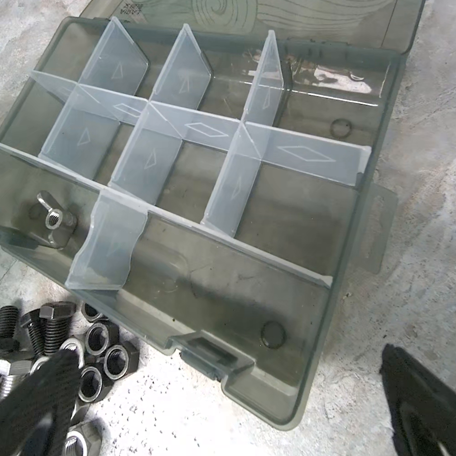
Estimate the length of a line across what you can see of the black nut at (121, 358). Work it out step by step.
Real span: about 2.6 cm
Edges: (103, 368), (138, 351)
Span in pixels = sqrt((138 - 103)^2 + (368 - 351)^2) = 39 px
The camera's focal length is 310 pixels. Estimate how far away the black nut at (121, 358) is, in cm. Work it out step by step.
Depth = focal length * real span / span in pixels = 310 * 2.6 / 39 = 20.7 cm
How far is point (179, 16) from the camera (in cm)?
31.5
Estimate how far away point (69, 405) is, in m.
0.091
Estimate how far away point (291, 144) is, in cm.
18.8
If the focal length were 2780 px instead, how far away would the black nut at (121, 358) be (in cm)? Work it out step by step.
Depth = focal length * real span / span in pixels = 2780 * 2.6 / 39 = 185.3 cm
